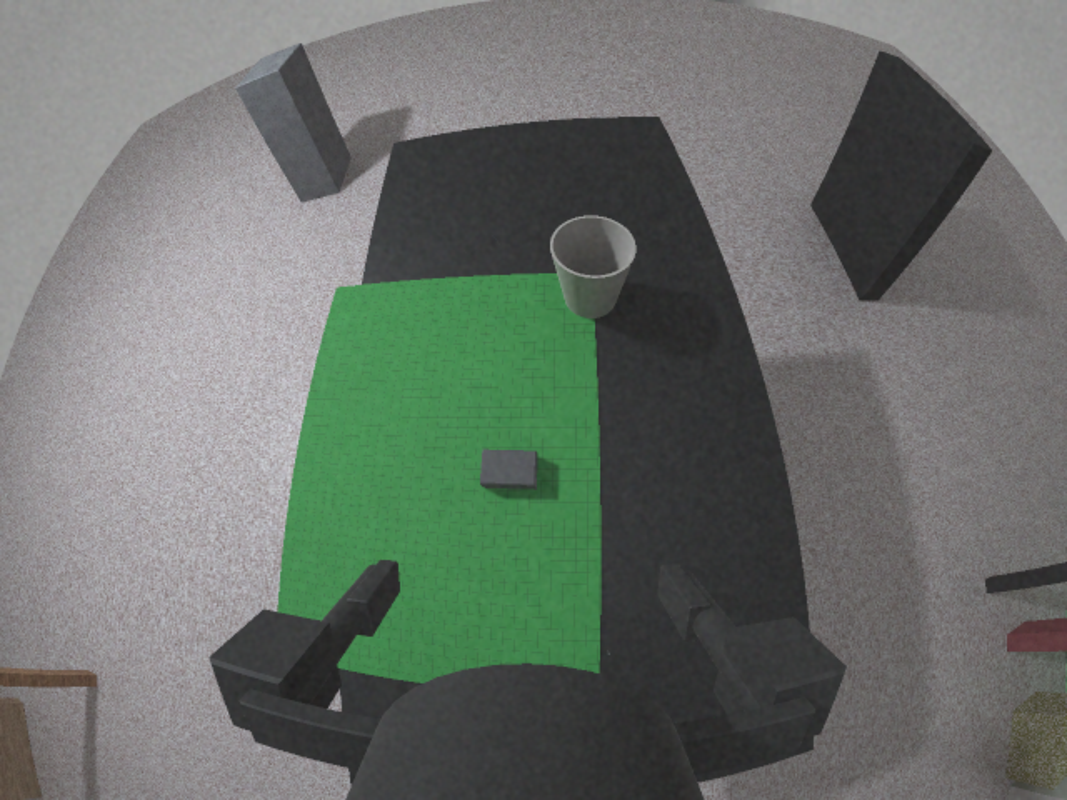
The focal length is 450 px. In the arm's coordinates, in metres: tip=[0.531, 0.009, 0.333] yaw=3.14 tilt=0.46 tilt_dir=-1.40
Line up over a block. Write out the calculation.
Block: at (509, 469)
Spot straight below the gripper: (552, 581)
Gap right in the image ≈ -0.042 m
Gap up in the image ≈ 0.109 m
Image right, in the arm's axes = (cos(yaw), sin(yaw)) = (cos(3.14), sin(3.14)) = (-1.000, 0.002)
Image up, in the arm's axes = (-sin(yaw), cos(yaw)) = (-0.002, -1.000)
Move = gap right × image right + gap up × image up = -0.042 × (-1.000, 0.002) + 0.109 × (-0.002, -1.000) = (0.042, -0.109) m
New position = tip + move = (0.531, 0.009) + (0.042, -0.109) = (0.573, -0.100) m
Distance to move = √(0.042² + (-0.109)²) = 0.117 m
Lined up before the move (within 0.02 m)? 0.117 ≥ 0.02, so no
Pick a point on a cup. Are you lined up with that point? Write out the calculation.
Cup: at (592, 255)
Spot straight below the gripper: (552, 581)
Gap right in the image ≈ 0.050 m
Gap up in the image ≈ 0.362 m
Image right, in the arm's axes = (cos(yaw), sin(yaw)) = (cos(3.14), sin(3.14)) = (-1.000, 0.002)
Image up, in the arm's axes = (-sin(yaw), cos(yaw)) = (-0.002, -1.000)
Move = gap right × image right + gap up × image up = 0.050 × (-1.000, 0.002) + 0.362 × (-0.002, -1.000) = (-0.051, -0.362) m
New position = tip + move = (0.531, 0.009) + (-0.051, -0.362) = (0.480, -0.353) m
Distance to move = √((-0.051)² + (-0.362)²) = 0.366 m
Lined up (within 0.02 m)? 0.366 ≥ 0.02, so no
